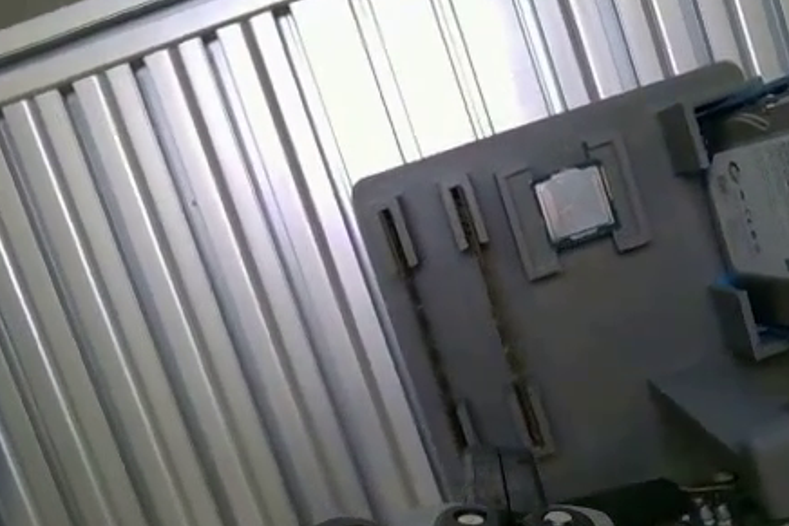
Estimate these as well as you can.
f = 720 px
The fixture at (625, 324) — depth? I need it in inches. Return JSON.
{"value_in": 14.4}
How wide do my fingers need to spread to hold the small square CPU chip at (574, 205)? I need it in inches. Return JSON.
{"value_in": 1.3}
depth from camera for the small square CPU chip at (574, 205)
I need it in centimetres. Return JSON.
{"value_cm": 34.8}
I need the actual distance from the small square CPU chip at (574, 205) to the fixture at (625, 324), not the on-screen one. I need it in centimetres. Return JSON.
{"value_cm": 6.8}
